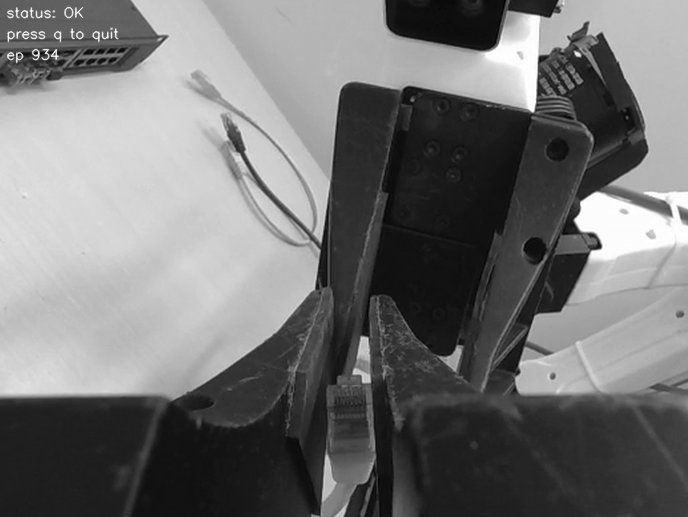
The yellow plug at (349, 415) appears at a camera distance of 12 centimetres.
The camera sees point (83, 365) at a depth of 31 centimetres.
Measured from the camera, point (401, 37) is 19 centimetres away.
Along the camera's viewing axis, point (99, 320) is 34 centimetres out.
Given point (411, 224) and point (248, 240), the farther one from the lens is point (248, 240).
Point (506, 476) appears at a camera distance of 3 centimetres.
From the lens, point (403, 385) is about 8 centimetres away.
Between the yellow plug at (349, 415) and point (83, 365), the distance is 24 centimetres.
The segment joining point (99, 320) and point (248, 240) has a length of 19 centimetres.
